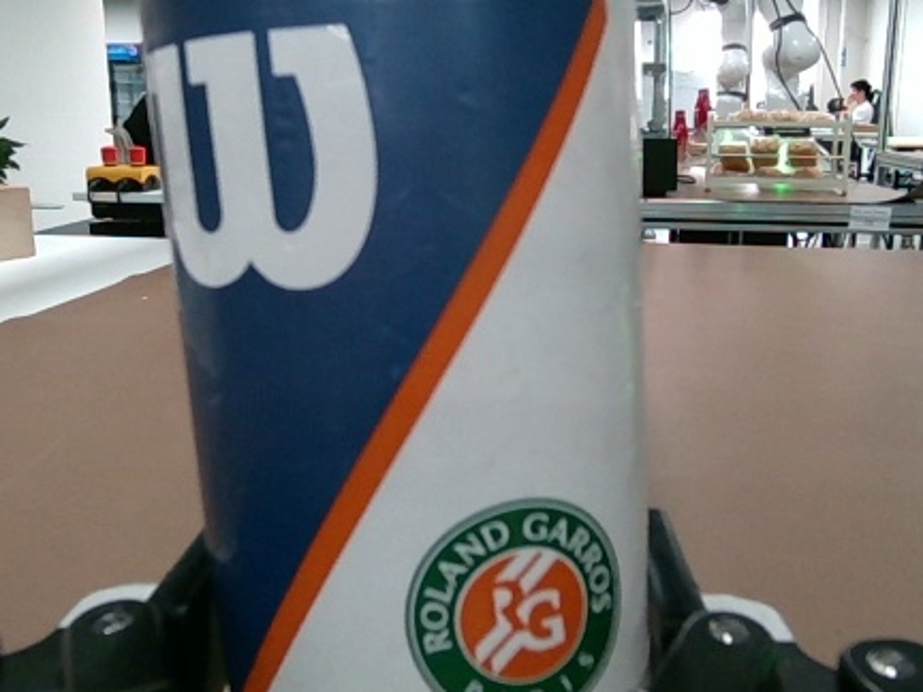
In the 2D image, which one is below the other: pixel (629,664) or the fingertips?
In the 2D image, pixel (629,664) is below the fingertips.
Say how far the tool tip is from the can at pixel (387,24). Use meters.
My estimate: 0.11 m.
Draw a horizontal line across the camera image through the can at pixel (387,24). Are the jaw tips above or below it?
The jaw tips appear below the can at pixel (387,24) in the camera image.
